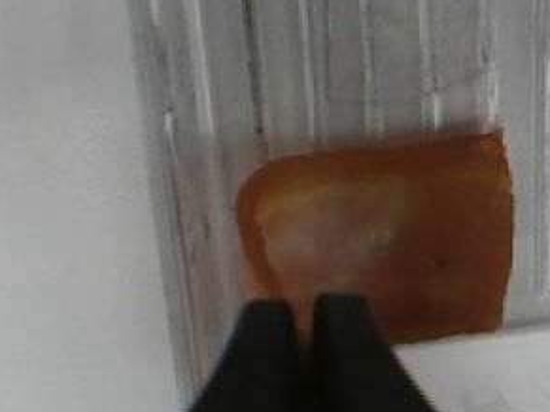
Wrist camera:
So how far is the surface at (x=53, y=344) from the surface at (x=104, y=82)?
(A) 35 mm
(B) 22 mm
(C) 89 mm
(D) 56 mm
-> D
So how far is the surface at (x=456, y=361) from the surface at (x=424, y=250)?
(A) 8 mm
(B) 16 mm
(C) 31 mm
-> C
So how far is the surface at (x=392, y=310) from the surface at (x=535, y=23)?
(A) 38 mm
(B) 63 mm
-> B
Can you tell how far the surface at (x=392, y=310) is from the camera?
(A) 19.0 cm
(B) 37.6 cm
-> A
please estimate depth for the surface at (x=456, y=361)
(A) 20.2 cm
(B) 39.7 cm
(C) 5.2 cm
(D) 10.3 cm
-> A
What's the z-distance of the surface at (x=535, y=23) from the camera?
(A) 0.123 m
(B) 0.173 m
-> B
